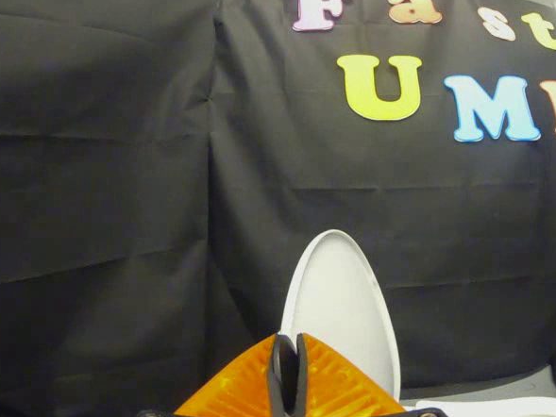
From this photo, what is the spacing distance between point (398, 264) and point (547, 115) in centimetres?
100.0

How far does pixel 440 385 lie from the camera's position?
0.886 meters

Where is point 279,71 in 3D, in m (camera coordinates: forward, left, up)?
(1.084, -0.001, 0.608)

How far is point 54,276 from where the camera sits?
537mm

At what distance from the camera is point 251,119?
1.069m

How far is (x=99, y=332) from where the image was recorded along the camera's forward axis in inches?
24.26

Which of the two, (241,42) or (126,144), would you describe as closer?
(126,144)

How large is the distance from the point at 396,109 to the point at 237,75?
0.624 metres

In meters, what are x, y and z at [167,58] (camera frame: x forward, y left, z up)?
(0.862, 0.371, 0.569)

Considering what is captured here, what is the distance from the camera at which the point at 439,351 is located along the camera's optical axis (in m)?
0.909

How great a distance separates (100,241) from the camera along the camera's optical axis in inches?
25.98

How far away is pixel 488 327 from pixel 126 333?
120.4 centimetres

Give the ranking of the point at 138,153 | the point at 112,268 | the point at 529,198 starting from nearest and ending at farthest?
the point at 112,268 → the point at 138,153 → the point at 529,198

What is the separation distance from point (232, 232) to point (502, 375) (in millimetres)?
1267

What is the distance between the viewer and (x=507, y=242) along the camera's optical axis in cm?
90.3

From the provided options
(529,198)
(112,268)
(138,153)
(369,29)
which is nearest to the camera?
(112,268)

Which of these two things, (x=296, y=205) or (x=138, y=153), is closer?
(x=138, y=153)

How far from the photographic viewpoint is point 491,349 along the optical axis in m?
0.849

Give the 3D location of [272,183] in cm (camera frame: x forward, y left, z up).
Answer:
(106.7, 2.0, 10.0)

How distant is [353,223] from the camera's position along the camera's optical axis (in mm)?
1035

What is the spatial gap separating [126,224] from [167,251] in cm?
16.9

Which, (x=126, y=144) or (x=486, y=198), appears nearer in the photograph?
(x=126, y=144)

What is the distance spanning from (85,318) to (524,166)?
1.534 meters
